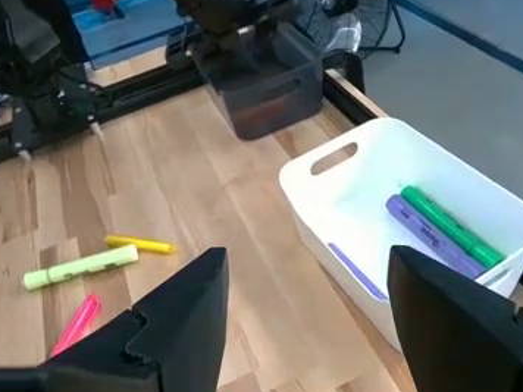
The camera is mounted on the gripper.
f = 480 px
(1) whats the distance gripper tips -> the green marker at pixel (115,257)
Solution: roughly 17in
(2) What is the lateral distance, with direction, from the gripper tips to the purple marker at pixel (409,213)?
Solution: 5in to the right
(3) By how much should the gripper move forward to bring its tips level with the purple marker at pixel (409,213)?
Solution: roughly 13in
